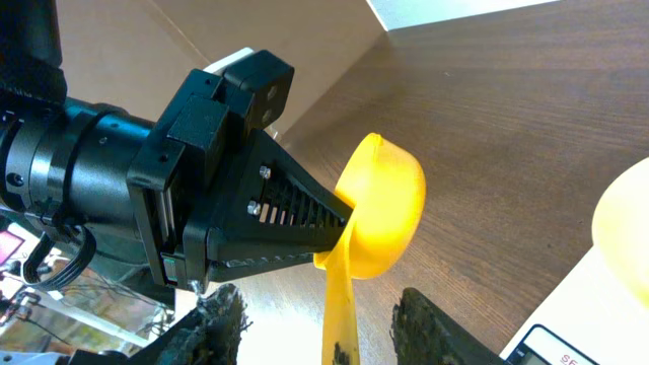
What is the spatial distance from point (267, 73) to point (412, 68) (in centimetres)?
53.4

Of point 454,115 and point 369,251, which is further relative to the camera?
point 454,115

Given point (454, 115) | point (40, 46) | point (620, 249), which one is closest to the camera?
point (40, 46)

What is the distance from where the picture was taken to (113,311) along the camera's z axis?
6.739ft

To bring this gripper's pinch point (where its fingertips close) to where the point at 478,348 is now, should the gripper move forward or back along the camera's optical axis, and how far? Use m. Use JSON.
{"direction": "back", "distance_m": 0.034}

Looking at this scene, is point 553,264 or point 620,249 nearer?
point 620,249

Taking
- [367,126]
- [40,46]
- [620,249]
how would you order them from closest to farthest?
1. [40,46]
2. [620,249]
3. [367,126]

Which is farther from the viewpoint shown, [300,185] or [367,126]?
[367,126]

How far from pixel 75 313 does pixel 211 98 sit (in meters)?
2.37

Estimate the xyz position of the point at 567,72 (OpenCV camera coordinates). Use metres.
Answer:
(0.291, -0.130, 0.387)

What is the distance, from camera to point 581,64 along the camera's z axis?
381 millimetres

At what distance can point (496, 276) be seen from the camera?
28.2cm

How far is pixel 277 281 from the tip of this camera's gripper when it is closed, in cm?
39.6

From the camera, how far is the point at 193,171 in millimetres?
129

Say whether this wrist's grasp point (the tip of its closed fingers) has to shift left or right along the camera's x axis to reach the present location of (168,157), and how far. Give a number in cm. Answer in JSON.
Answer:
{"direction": "left", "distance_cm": 5.3}

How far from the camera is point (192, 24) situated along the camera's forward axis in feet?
2.41

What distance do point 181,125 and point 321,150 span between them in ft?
1.78

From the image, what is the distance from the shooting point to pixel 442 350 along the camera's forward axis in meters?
0.06

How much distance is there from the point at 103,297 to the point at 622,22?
252.2cm

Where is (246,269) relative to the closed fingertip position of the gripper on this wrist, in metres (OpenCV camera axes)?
(-0.035, 0.006, 0.061)

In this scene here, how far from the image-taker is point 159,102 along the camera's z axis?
29.65 inches

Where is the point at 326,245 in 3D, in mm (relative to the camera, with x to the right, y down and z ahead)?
(2, 30, 155)

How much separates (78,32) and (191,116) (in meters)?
0.76

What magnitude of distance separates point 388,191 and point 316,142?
0.57m

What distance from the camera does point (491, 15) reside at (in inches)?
23.22

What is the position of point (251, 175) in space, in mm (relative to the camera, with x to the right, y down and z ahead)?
(-32, -3, 150)

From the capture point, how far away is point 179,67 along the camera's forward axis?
748 mm
